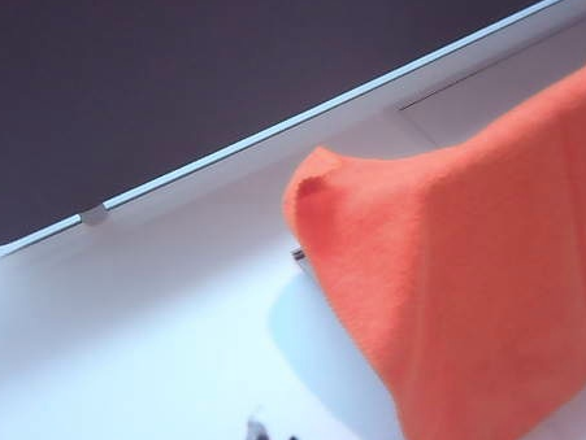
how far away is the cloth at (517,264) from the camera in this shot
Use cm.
30.5 cm
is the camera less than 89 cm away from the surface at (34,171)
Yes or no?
Yes
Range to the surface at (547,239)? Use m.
0.309 m
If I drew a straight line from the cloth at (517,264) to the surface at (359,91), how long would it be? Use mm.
372 mm
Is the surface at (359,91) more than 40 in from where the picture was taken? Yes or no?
No
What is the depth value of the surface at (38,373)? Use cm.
47.3 cm
